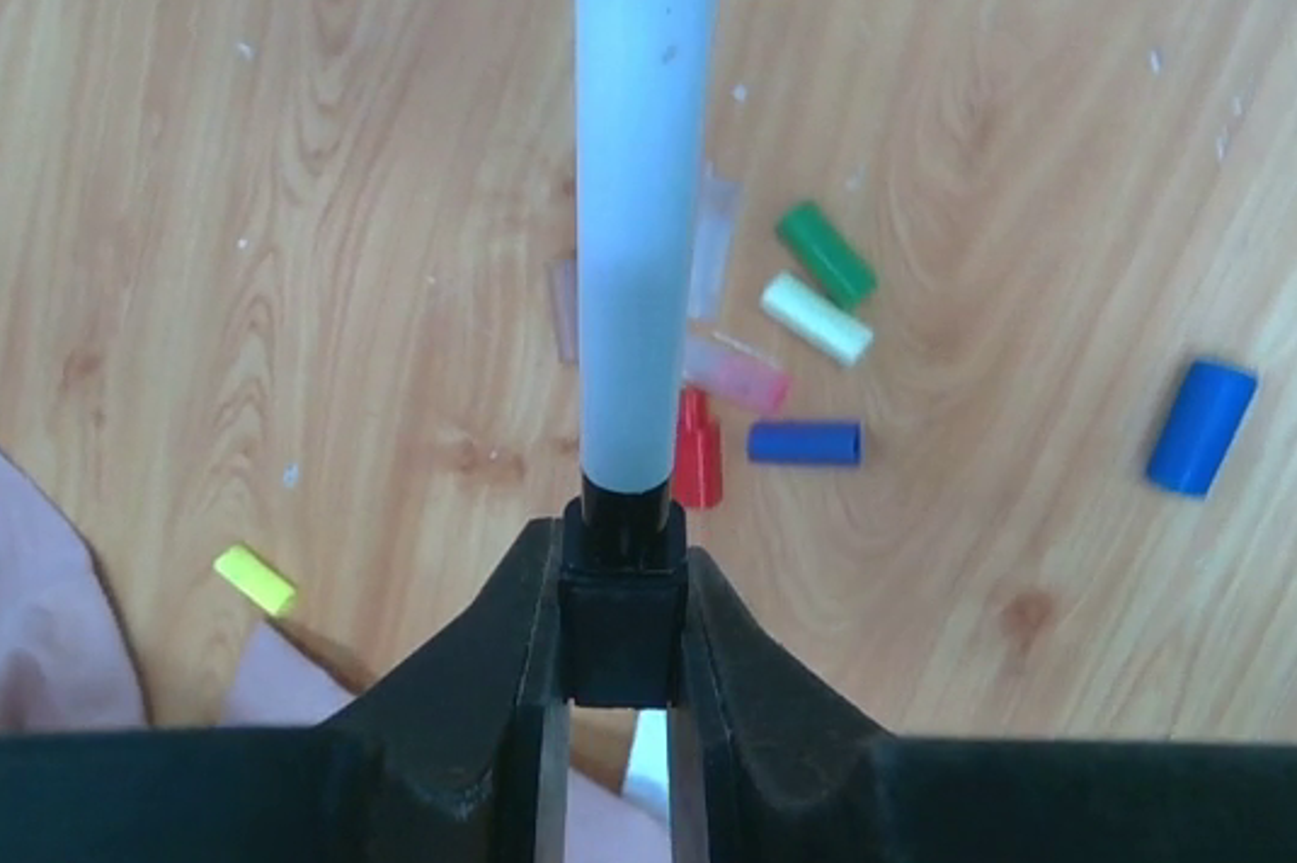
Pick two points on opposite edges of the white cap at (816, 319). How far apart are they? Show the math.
True span ≈ 3.0 cm
Edge pixels: (767, 286), (861, 351)
Apparent span = √((861 − 767)² + (351 − 286)²) = 114 px
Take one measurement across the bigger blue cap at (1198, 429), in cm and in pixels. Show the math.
True span ≈ 3.2 cm
Edge pixels: (1172, 489), (1228, 363)
Apparent span = √((1228 − 1172)² + (489 − 363)²) = 138 px
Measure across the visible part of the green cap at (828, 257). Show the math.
True span ≈ 3.1 cm
Edge pixels: (788, 210), (864, 298)
Apparent span = √((864 − 788)² + (298 − 210)²) = 116 px
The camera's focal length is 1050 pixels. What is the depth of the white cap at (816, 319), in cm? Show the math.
Depth = focal length × true span / apparent span = 1050 × 3.0 / 114 = 27.6 cm
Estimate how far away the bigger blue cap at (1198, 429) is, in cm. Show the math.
Depth = focal length × true span / apparent span = 1050 × 3.2 / 138 = 24.3 cm
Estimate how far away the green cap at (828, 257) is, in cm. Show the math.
Depth = focal length × true span / apparent span = 1050 × 3.1 / 116 = 28.1 cm
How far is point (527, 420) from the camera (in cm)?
33.1
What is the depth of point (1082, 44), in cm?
25.3
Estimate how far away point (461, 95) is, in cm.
32.1
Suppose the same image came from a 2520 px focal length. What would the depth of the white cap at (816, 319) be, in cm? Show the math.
Depth = focal length × true span / apparent span = 2520 × 3.0 / 114 = 66.3 cm
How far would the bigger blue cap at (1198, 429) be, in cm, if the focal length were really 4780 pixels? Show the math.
Depth = focal length × true span / apparent span = 4780 × 3.2 / 138 = 110.8 cm
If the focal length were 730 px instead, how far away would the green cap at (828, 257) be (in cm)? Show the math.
Depth = focal length × true span / apparent span = 730 × 3.1 / 116 = 19.5 cm
